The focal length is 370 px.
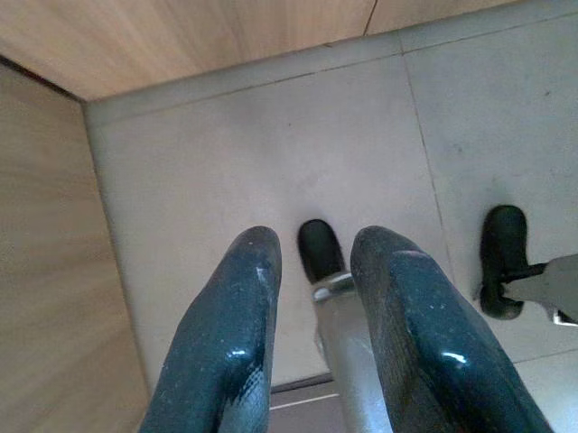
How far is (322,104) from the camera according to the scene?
2.092ft

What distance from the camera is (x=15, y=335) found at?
15.60 inches

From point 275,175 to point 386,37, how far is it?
31.5 centimetres

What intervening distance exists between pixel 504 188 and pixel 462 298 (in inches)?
26.62

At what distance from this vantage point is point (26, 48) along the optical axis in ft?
1.441

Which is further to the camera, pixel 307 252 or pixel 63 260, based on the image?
pixel 307 252

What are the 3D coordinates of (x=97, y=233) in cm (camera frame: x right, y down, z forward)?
(-32.4, 2.9, 59.2)

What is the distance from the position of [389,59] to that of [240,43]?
0.872 feet

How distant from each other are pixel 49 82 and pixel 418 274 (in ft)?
2.119

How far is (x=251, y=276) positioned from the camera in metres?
0.068

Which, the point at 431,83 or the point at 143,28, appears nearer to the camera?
the point at 143,28

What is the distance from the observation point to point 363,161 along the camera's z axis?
0.642m

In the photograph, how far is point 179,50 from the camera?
1.753 ft

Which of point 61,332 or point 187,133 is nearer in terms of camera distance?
point 61,332

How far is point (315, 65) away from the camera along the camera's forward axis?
2.076 ft

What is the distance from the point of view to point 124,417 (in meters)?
0.566

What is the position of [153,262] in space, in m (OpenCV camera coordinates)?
(-0.255, 0.086, 0.656)

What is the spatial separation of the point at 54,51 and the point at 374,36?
1.635 feet

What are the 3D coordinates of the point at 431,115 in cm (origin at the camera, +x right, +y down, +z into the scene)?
(24.8, -17.9, 63.8)

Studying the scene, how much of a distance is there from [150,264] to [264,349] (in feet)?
2.143

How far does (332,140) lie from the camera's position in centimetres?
64.1
